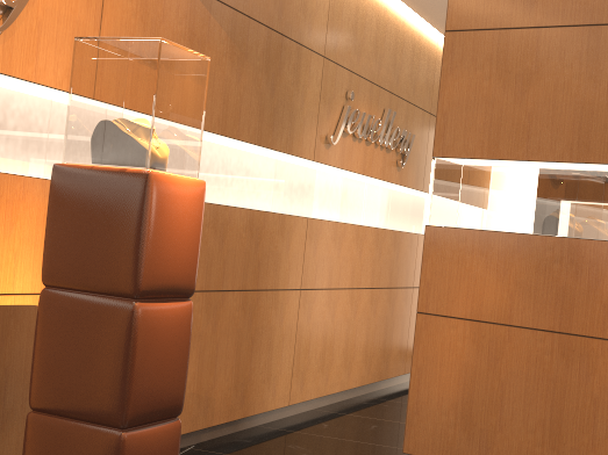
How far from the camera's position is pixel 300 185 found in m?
7.18

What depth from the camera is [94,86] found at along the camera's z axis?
3.94 m

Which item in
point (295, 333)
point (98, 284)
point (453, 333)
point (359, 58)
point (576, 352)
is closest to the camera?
point (98, 284)

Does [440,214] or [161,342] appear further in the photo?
[440,214]

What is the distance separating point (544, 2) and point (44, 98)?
2907 mm

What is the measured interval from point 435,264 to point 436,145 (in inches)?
27.4

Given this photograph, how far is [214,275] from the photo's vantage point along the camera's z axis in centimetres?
609

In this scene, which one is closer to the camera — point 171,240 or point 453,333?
point 171,240

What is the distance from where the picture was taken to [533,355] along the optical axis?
5.74 meters

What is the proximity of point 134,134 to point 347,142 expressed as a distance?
13.8 feet

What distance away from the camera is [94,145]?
393cm

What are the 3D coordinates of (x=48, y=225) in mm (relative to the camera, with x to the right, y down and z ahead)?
(-996, -7, 3954)

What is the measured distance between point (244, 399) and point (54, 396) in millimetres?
2839

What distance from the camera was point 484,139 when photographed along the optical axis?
5975mm

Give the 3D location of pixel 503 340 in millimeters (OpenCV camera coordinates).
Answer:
(1104, 629, 5840)

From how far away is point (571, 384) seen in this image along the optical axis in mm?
5620

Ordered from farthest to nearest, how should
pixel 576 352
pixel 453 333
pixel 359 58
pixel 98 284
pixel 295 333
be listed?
1. pixel 359 58
2. pixel 295 333
3. pixel 453 333
4. pixel 576 352
5. pixel 98 284

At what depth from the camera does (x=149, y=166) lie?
3833 mm

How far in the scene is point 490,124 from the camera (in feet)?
19.6

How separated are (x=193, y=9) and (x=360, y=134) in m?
2.76

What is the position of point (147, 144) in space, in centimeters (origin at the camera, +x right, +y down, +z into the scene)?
(-59, -31, 384)

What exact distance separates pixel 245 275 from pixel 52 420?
269 centimetres

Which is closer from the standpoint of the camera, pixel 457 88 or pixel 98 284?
pixel 98 284
